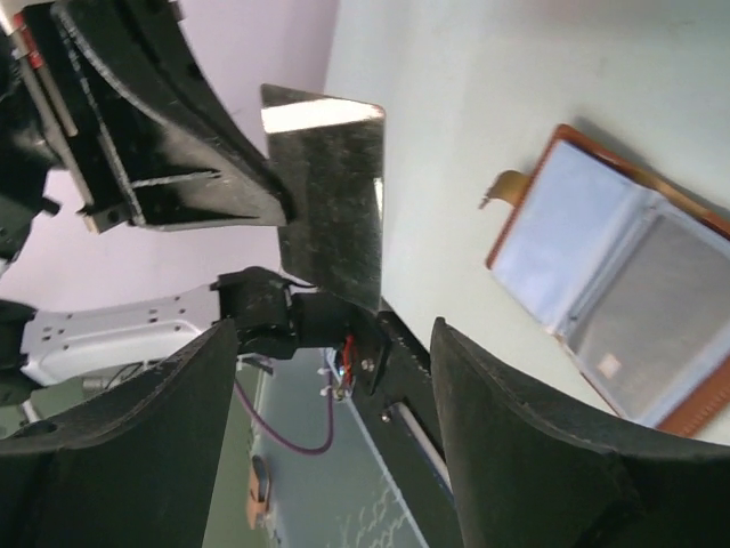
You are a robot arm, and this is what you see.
Hey, which is nearer the camera, the surface at column 553, row 104 or the surface at column 335, row 235?
Answer: surface at column 335, row 235
how far between the surface at column 553, row 104 and the surface at column 627, row 42
[mm]
Answer: 53
Would you say the surface at column 455, row 435 or the surface at column 694, row 260 is farther from the camera?
Answer: surface at column 694, row 260
What is the depth value of the surface at column 627, row 42 in mm?
Answer: 264
The surface at column 222, row 327 is how far from the camera in mm?
Answer: 133
The surface at column 315, row 399 is how far from the camera in mm?
Answer: 675
